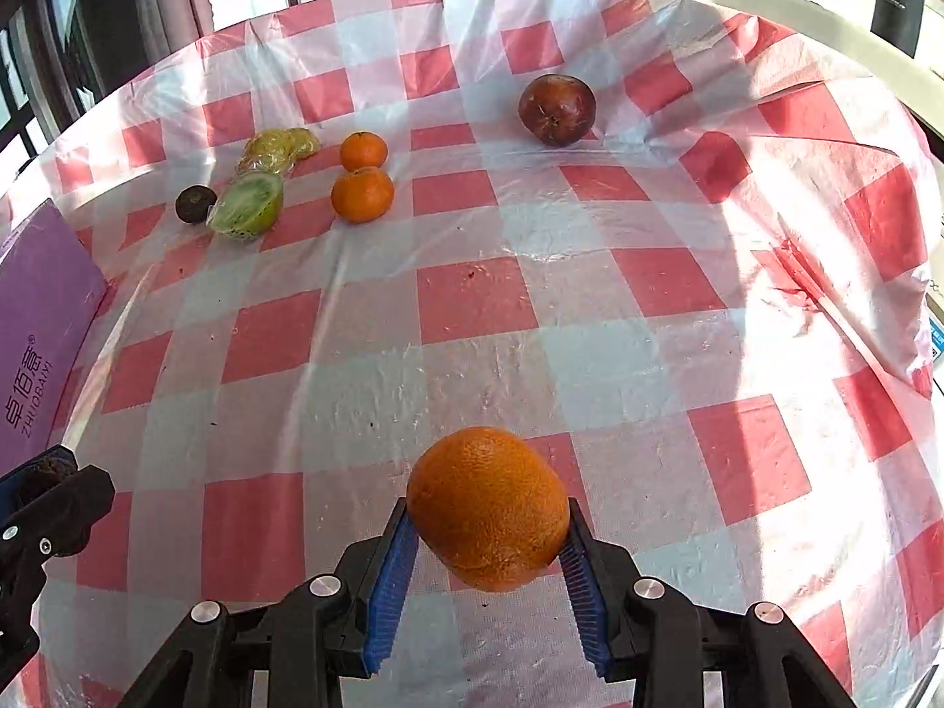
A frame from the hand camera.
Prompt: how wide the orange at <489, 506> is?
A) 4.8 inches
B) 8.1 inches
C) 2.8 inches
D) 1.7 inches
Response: D)

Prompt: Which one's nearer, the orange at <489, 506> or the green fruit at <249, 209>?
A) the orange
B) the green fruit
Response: A)

